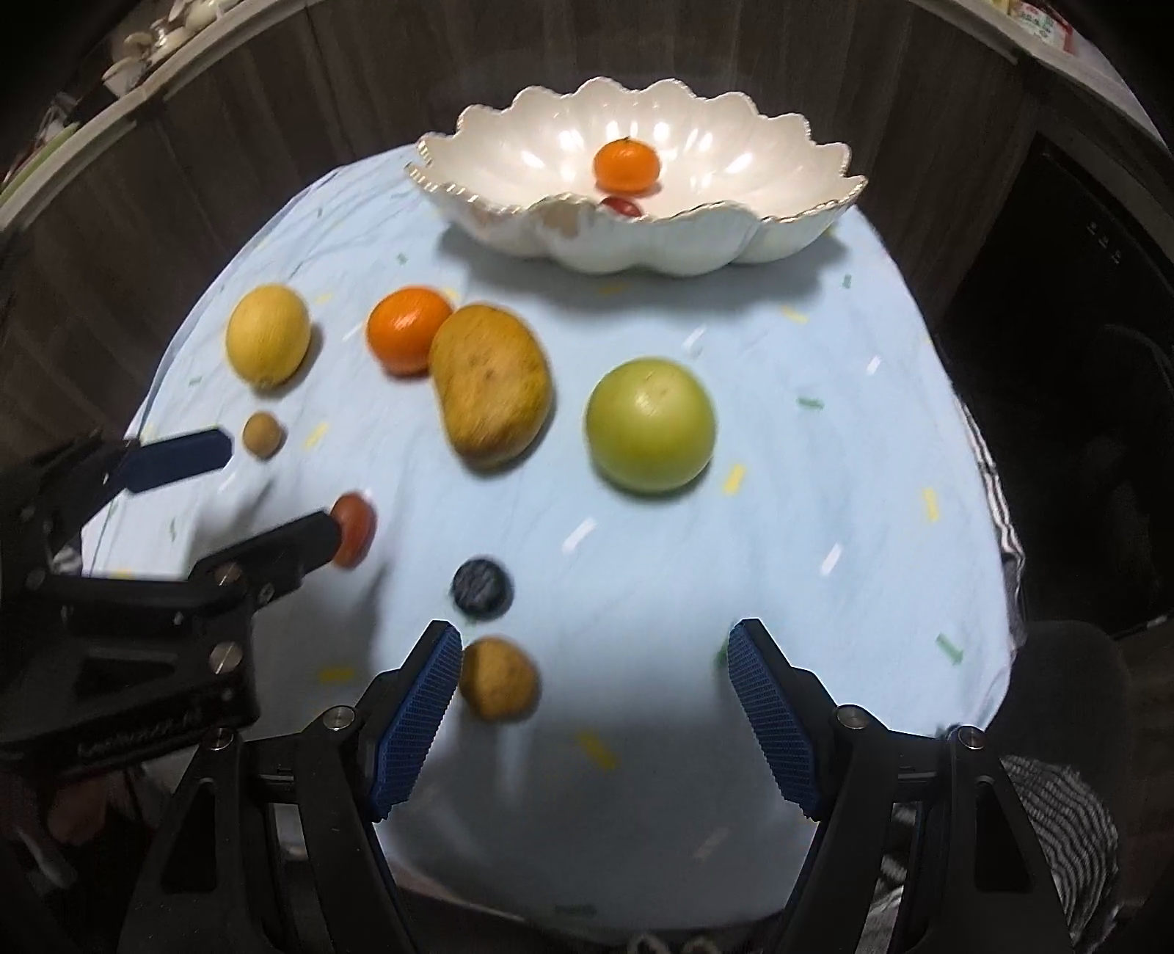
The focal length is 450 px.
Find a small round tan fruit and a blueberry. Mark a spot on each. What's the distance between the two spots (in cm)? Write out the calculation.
Small round tan fruit: pixel (499, 677), depth ≈ 12.6 cm
Blueberry: pixel (483, 591), depth ≈ 14.5 cm
Offset across the image ≈ 2.4 cm
Depth offset = 14.5 - 12.6 = 1.9 cm
Total distance = √(offset across the image² + depth offset²) = √(2.4² + 1.9²) = 3.1 cm
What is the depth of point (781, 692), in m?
0.082
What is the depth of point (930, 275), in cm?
54.4
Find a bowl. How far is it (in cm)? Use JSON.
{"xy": [748, 190], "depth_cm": 26.0}
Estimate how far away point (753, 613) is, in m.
0.146
